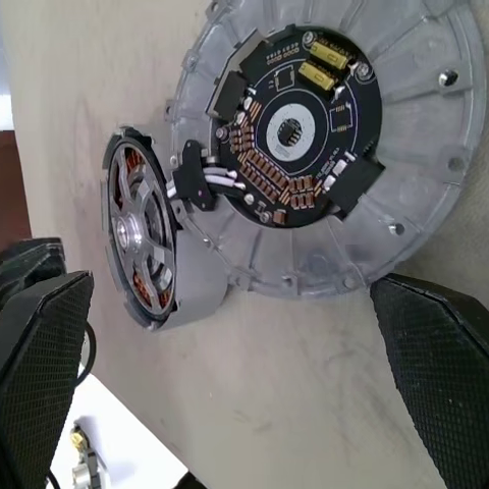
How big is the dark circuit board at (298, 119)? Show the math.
Physical size ≈ 5.0 cm
Endpoints: (283, 31), (316, 220)
Size in pixels = √((316 - 283)² + (220 - 31)²) = 192 px
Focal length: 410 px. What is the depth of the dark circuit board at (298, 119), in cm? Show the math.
Distance = focal length · physical size / size in pixels = 410 · 5.0 / 192 = 10.7 cm
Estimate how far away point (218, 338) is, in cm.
18.8
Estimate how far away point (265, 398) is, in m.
0.16
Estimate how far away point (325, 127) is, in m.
0.10
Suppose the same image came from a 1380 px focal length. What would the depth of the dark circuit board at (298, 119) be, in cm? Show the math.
Distance = focal length · physical size / size in pixels = 1380 · 5.0 / 192 = 35.9 cm
